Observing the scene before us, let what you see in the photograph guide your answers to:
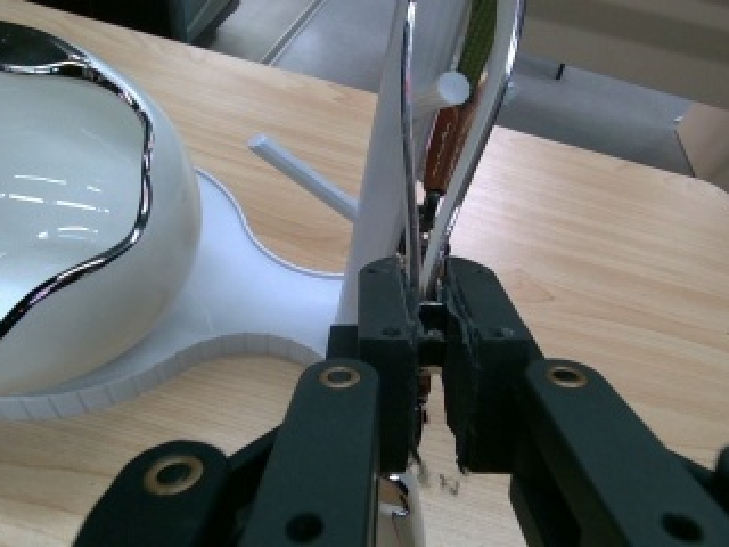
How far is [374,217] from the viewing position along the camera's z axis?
0.601 ft

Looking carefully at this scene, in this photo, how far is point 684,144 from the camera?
1.84m

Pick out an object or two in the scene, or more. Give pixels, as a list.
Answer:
- post [386, 172]

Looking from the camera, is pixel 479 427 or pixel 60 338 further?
pixel 60 338

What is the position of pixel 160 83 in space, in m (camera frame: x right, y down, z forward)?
(-0.158, -0.148, 0.388)

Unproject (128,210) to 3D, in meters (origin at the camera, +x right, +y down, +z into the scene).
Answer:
(-0.102, -0.027, 0.219)

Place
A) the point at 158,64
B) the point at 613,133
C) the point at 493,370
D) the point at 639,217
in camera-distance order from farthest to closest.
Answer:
the point at 613,133, the point at 158,64, the point at 639,217, the point at 493,370

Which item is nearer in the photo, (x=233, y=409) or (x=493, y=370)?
(x=493, y=370)

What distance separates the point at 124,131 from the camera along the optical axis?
0.637 ft

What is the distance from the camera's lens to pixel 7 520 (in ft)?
0.60

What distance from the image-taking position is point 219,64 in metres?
0.42

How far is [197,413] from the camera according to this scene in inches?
8.59

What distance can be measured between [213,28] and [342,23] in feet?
1.84

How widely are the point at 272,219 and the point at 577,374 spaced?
0.25m

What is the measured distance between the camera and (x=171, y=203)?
17.7 centimetres

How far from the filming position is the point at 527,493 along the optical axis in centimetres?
7.3

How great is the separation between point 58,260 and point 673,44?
152.5cm

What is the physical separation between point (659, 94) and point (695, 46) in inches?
38.75
